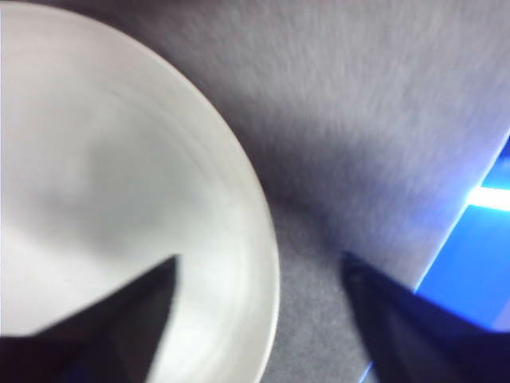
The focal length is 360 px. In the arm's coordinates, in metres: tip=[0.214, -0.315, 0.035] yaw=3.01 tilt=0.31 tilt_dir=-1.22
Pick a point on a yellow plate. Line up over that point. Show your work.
Yellow plate: at (120, 199)
Spot straight below the gripper: (265, 257)
Offset right in the image ~ -0.061 m
Offset up in the image ~ 0.023 m
Image right, in the arm's axes = (cos(yaw), sin(yaw)) = (cos(3.01), sin(3.01)) = (-0.991, 0.131)
Image up, in the arm's axes = (-sin(yaw), cos(yaw)) = (-0.131, -0.991)
Move = offset right * image right + offset up * image up = -0.061 * (-0.991, 0.131) + 0.023 * (-0.131, -0.991) = (0.057, -0.031) m
New position = tip + move = (0.214, -0.315) + (0.057, -0.031) = (0.271, -0.346) m
Length of the move = sqrt(0.057**2 + (-0.031)**2) = 0.065 m
Lined up before moving (within 0.02 m)? 0.065 >= 0.02, so no
